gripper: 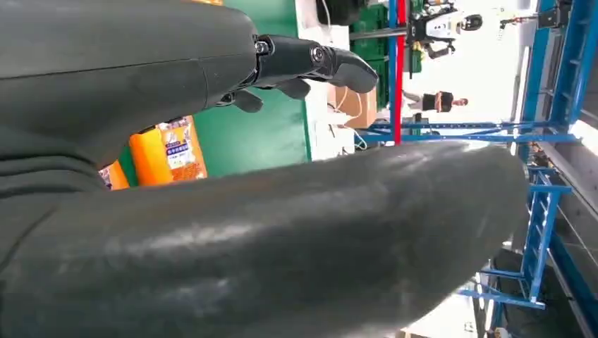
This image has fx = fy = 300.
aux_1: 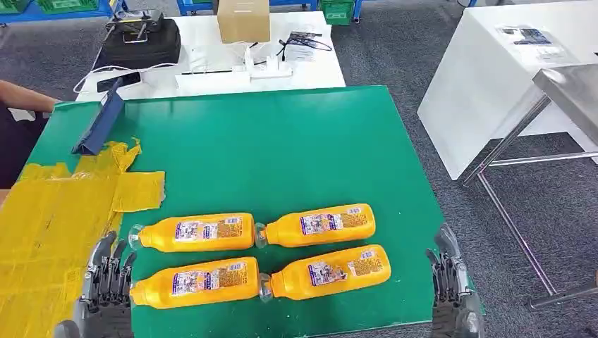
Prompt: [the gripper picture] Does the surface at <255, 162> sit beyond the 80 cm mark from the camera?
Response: no

